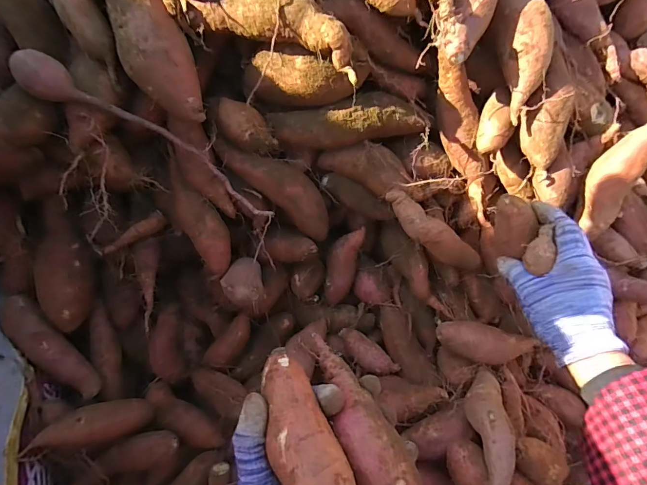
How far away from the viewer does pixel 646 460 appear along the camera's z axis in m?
0.258

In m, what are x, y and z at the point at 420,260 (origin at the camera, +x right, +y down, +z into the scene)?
(0.124, 0.023, 0.492)

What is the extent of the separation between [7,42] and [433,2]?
0.432 m

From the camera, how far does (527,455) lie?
35.1cm

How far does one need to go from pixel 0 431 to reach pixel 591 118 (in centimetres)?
71.8

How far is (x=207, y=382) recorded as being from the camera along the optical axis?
1.405 ft

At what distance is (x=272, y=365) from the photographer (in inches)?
11.47

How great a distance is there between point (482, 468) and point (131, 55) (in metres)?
0.496

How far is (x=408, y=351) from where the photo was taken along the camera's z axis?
46.2 centimetres

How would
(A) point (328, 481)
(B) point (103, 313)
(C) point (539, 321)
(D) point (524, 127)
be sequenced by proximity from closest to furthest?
(A) point (328, 481)
(C) point (539, 321)
(D) point (524, 127)
(B) point (103, 313)

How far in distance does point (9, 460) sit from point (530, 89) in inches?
24.71

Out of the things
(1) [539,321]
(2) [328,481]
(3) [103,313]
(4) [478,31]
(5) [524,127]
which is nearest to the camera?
(2) [328,481]

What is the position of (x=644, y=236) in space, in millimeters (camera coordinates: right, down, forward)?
(397, -7, 476)

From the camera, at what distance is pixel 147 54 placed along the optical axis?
0.362 m

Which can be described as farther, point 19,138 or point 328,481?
point 19,138

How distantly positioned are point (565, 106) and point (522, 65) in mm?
68

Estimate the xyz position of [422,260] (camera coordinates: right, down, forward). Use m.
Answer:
(0.128, 0.023, 0.496)

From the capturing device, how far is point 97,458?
0.388m

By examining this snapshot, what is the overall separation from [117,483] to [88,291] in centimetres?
21.1

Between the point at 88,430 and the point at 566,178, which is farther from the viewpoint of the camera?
the point at 566,178

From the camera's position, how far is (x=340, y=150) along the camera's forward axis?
1.541ft

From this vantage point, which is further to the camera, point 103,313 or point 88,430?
point 103,313

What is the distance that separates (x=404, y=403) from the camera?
0.404 m
